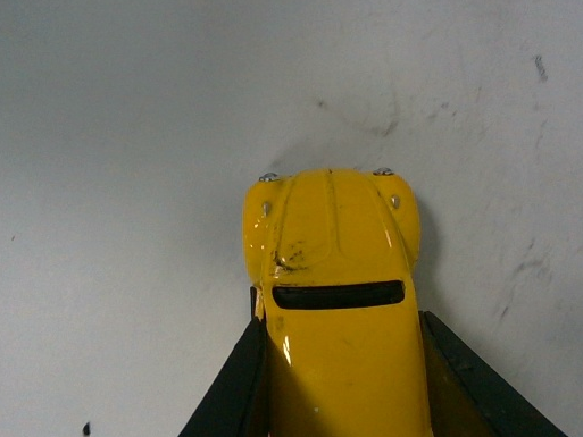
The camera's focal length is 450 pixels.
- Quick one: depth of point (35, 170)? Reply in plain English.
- From where the picture was taken, point (35, 170) is about 14.3 centimeters away.
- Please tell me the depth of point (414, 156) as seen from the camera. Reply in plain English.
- The picture puts point (414, 156) at a depth of 14.3 centimeters.
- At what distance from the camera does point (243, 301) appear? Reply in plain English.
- Along the camera's viewing axis, point (243, 301) is 13.0 centimeters out.
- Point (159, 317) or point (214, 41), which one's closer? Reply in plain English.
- Between point (214, 41) and point (159, 317), the lens is nearest to point (159, 317).
